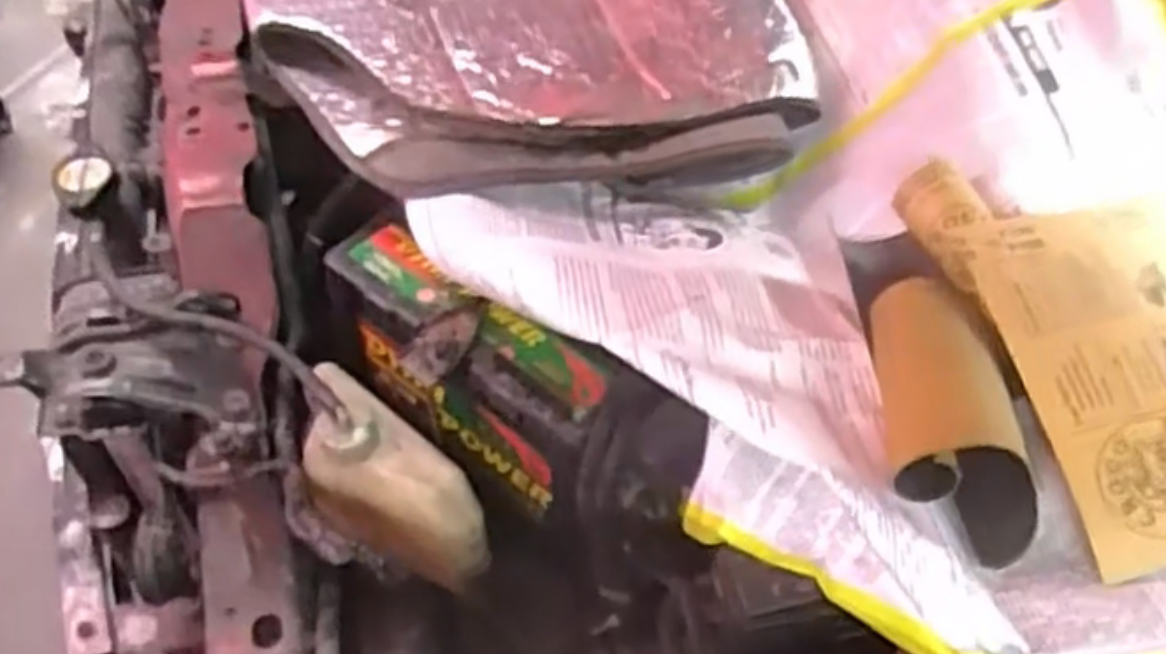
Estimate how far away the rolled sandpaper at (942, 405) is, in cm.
60.2
